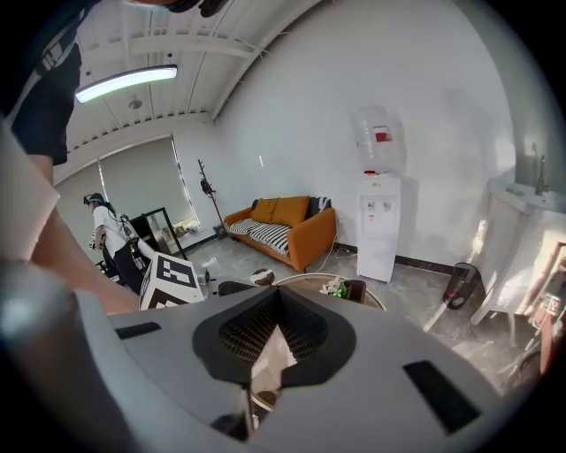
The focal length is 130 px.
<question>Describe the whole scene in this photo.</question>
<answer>A wide fisheye view shows a bright room with white walls, a grey floor and furniture along the far side, including a sofa and a water dispenser. A grey gripper with dark ridged jaws fills the bottom of the picture. A person in a cap stands on the left, and part of another person is close to the camera at the left edge.</answer>
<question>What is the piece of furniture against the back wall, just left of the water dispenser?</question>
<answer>A sofa</answer>
<question>Estimate depth: pixel (373,149). Round it.</question>
<answer>approximately 0.7 m</answer>
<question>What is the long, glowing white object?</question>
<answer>A ceiling light</answer>
<question>Camera-to-pixel (187,242) range? Round it.</question>
<answer>approximately 2.4 m</answer>
<question>How far into the scene is the table at (304,281), counting from the camera? Round it.</question>
<answer>approximately 0.7 m</answer>
